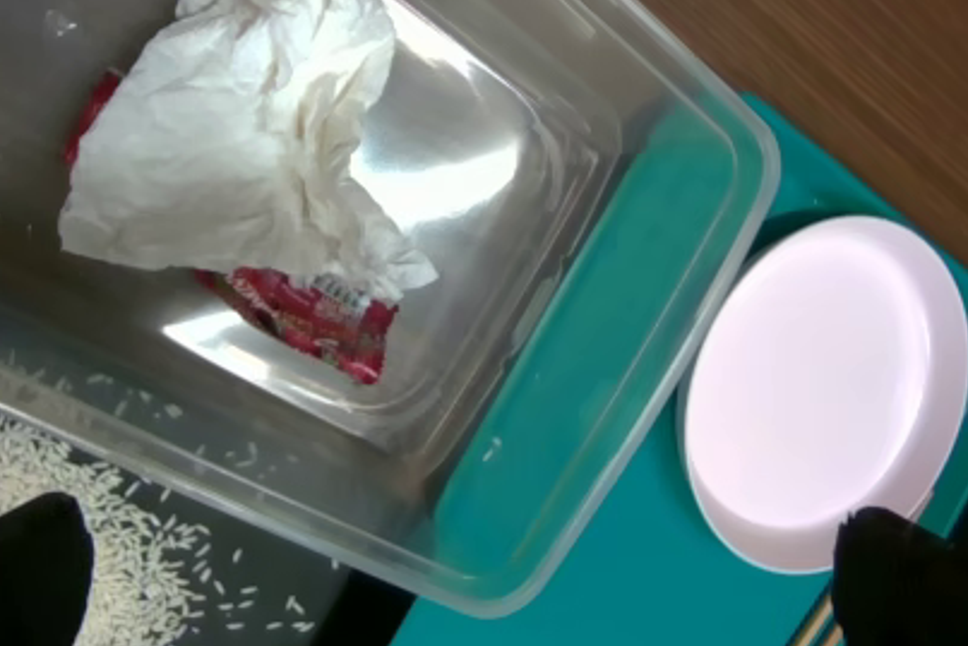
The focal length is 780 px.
Which is the shorter reach from the fingertips, the small plate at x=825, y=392 or the red sauce packet at x=323, y=318?
1: the small plate 2: the red sauce packet
2
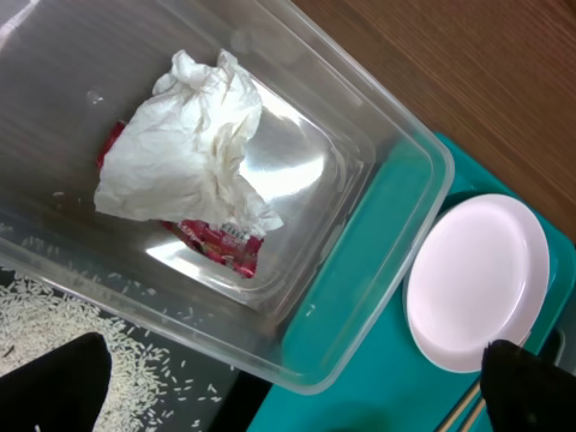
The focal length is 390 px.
Which is the shorter reach from the fingertips, the red sauce packet at x=228, y=246 or the small plate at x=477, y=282?
1: the red sauce packet 2: the small plate
1
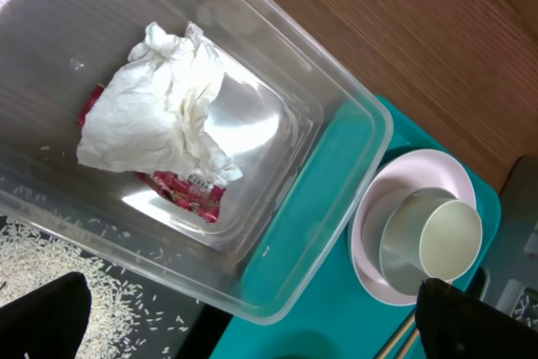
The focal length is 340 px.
Which is the shorter reach from the fingertips, the large pinkish-white plate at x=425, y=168 or the white cup?
1: the white cup 2: the large pinkish-white plate
1
